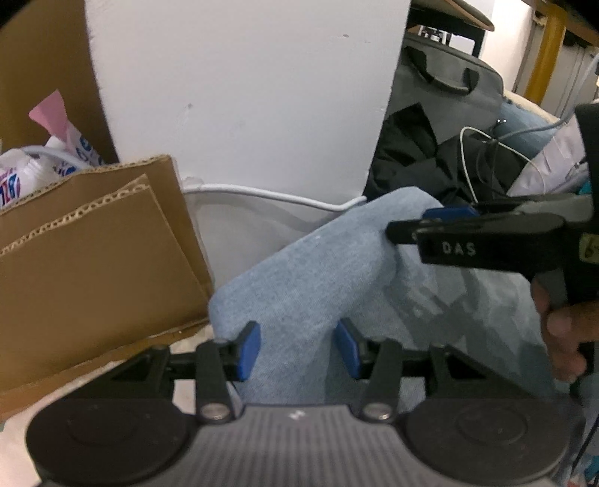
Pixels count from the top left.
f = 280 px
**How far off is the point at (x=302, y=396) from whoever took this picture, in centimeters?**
13.1 cm.

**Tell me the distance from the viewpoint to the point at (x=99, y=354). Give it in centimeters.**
22.9 cm.

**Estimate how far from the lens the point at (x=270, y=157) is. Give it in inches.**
7.9 in.

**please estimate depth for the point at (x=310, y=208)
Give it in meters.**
0.265 m.

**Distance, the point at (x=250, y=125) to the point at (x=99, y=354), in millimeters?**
270 mm.

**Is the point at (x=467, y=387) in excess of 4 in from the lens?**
No.

